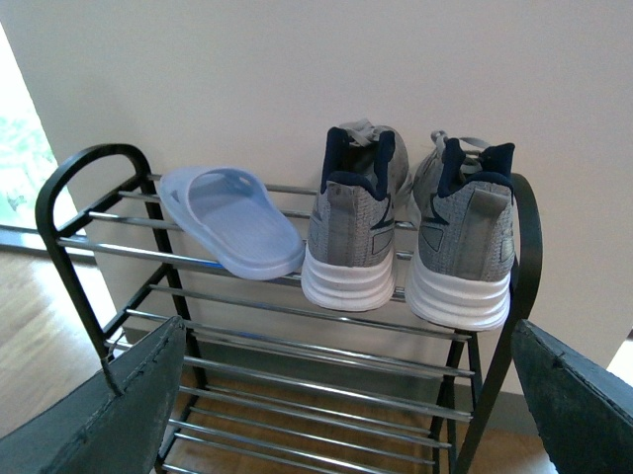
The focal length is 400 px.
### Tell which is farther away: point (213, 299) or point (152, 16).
Point (213, 299)

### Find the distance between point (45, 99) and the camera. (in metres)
~0.594 m

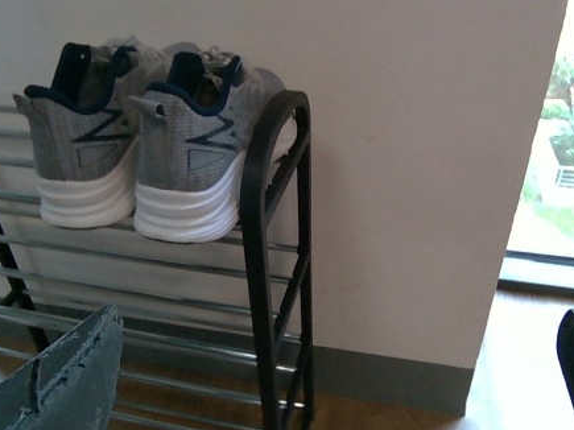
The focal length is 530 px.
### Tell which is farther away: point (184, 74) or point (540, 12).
Point (540, 12)

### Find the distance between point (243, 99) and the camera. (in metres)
~0.411 m

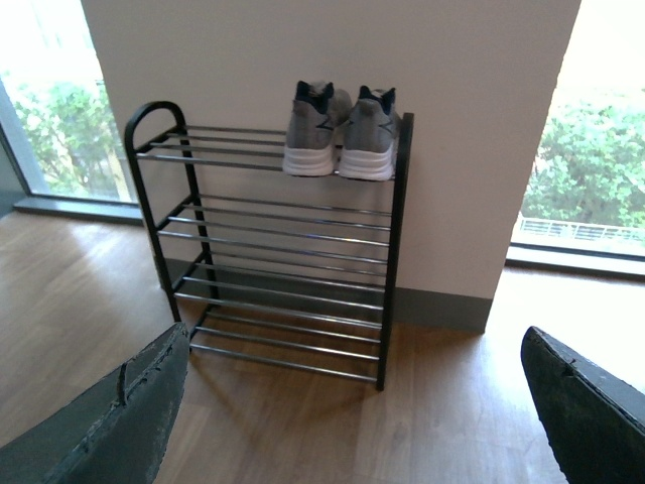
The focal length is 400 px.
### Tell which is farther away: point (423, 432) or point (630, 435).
Point (423, 432)

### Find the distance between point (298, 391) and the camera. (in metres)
~0.879 m

